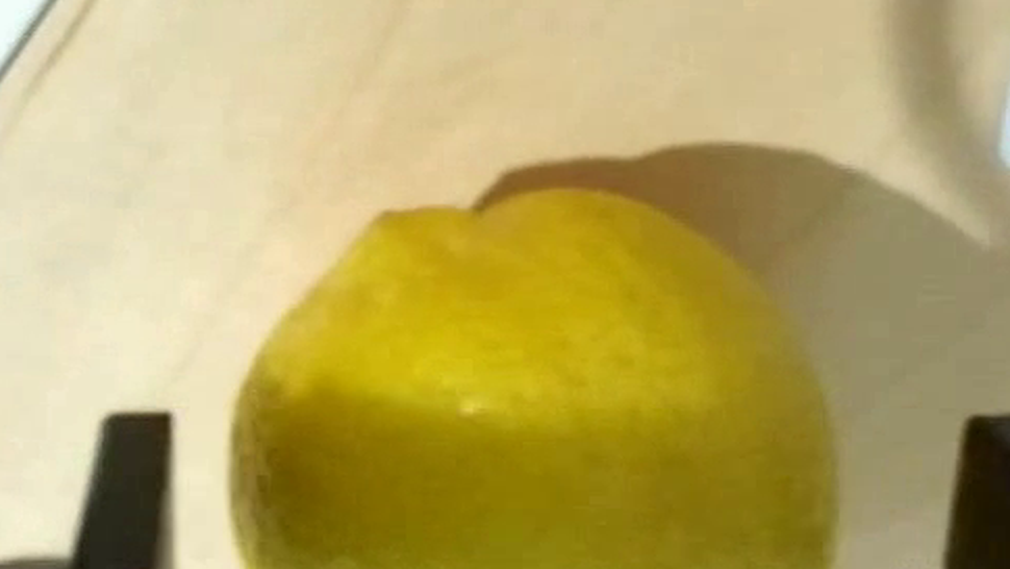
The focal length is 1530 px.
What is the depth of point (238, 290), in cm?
20.5
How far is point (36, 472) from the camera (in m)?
0.223
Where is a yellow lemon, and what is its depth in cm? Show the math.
Position in the image: (534, 444)
Endpoints: (240, 539), (833, 465)
Span in pixels = sqrt((833 - 240)^2 + (539 - 465)^2) = 598 px
True span: about 6.4 cm
Depth = focal length * true span / span in pixels = 1530 * 6.4 / 598 = 16.4 cm
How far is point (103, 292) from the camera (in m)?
0.207
